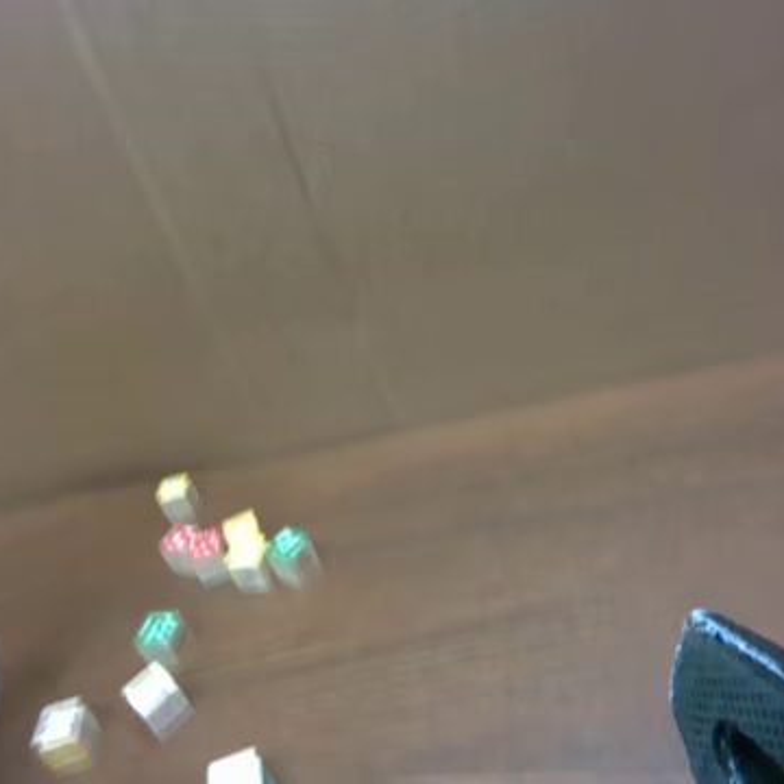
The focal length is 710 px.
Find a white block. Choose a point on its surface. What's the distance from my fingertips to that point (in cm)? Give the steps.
Where the fingertips would meet: at (327, 648), depth ≈ 9.5 cm
White block: at (153, 695), depth ≈ 48.9 cm
Forward = object depth - fingertip depth = 48.9 - 9.5 = 39.4 cm
Right of the fingertips ≈ -12.2 cm
Down from the fingertips ≈ 17.8 cm
Distance = √(forward² + right² + down²) = √(39.4² + (-12.2)² + 17.8²) = 44.9 cm
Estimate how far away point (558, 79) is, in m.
0.530
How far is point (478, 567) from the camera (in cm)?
52.3
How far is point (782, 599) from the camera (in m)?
0.412
